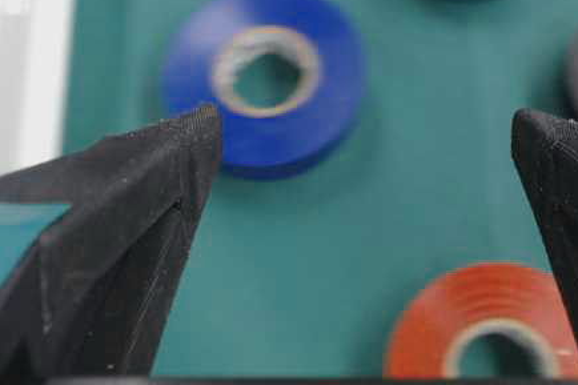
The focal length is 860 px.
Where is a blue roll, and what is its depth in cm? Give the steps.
Position in the image: (273, 143)
Edges: (204, 8), (336, 146)
Apparent size = √((336 - 204)² + (146 - 8)²) = 191 px
Actual size ≈ 7.4 cm
Distance from the camera = focal length × actual size / apparent size = 860 × 7.4 / 191 = 33.3 cm
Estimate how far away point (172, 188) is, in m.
0.136
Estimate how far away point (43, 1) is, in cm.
29.9
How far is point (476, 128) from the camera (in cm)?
33.3
